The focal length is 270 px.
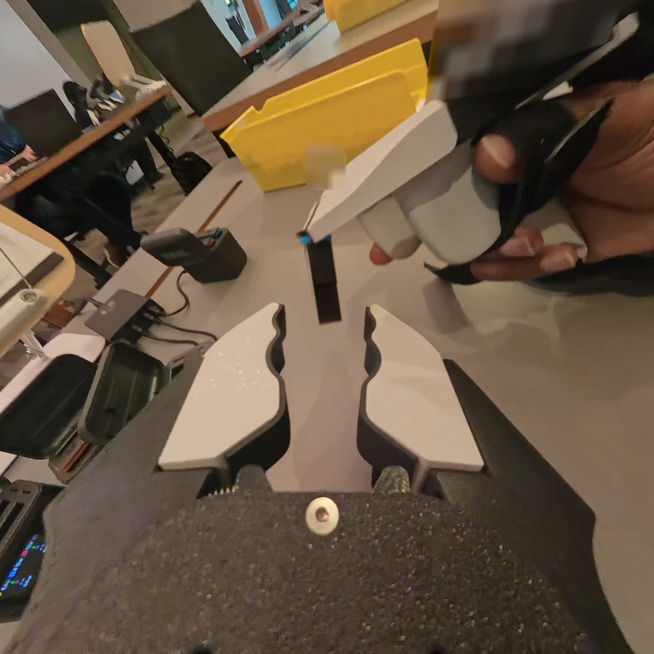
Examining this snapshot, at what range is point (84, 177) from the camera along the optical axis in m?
1.387

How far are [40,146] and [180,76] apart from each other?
1.064 meters

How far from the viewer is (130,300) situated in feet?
1.234

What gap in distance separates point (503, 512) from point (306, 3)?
508.6 centimetres

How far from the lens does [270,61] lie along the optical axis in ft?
2.836

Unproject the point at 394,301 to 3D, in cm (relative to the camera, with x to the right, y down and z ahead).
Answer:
(6.1, -2.3, 24.5)

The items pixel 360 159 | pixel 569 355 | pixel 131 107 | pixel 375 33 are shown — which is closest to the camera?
pixel 360 159

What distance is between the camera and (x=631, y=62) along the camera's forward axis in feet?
0.320

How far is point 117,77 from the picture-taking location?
1.582m

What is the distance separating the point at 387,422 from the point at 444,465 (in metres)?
0.015

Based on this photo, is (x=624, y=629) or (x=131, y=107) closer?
(x=624, y=629)

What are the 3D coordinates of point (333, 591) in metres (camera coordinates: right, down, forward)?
(0.001, 0.039, 0.041)

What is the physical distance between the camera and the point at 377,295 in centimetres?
25.6

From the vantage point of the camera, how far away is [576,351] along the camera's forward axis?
0.170 metres

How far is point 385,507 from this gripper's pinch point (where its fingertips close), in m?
0.103

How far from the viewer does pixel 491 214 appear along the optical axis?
0.106m

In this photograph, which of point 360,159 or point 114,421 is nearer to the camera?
point 360,159

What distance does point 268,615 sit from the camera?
1.52 inches

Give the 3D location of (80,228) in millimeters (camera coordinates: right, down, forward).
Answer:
(-1769, -706, 1972)

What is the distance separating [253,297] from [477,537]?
0.308 m

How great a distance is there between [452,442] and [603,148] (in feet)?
0.412

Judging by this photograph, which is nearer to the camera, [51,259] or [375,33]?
[51,259]

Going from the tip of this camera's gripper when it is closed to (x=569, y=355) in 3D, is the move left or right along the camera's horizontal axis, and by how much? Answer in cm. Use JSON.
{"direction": "right", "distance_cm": 15.1}

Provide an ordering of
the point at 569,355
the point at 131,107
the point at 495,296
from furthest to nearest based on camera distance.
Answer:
the point at 131,107, the point at 495,296, the point at 569,355

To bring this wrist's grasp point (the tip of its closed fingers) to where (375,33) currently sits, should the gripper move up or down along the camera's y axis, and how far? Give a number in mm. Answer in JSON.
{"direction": "up", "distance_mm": 514}

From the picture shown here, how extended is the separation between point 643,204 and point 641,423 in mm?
108

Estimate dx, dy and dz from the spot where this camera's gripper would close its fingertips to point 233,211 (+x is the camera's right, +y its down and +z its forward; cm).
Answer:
(-17.1, -20.2, 35.8)
